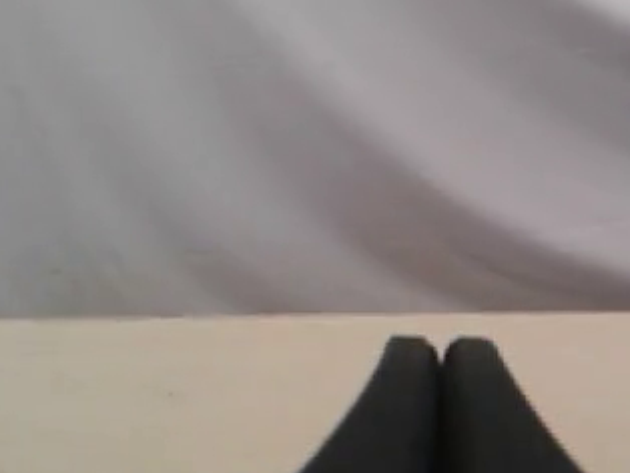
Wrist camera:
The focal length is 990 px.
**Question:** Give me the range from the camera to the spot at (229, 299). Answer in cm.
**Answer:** 126.2 centimetres

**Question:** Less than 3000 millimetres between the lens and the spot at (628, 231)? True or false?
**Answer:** true

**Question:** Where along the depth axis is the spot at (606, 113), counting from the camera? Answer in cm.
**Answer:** 113.8 centimetres

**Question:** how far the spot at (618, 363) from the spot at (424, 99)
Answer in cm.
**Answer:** 58.5 centimetres

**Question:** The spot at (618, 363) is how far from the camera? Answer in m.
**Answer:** 0.612 metres

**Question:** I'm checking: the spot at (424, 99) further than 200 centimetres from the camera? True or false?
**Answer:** false

